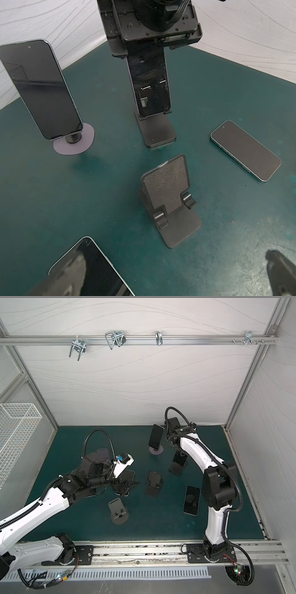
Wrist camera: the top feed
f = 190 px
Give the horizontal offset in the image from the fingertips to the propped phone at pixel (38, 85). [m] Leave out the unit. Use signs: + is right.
-0.22
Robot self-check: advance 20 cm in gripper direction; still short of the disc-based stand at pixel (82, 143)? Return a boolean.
true
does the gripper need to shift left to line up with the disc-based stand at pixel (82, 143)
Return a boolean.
true
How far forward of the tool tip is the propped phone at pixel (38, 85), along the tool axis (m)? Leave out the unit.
0.26
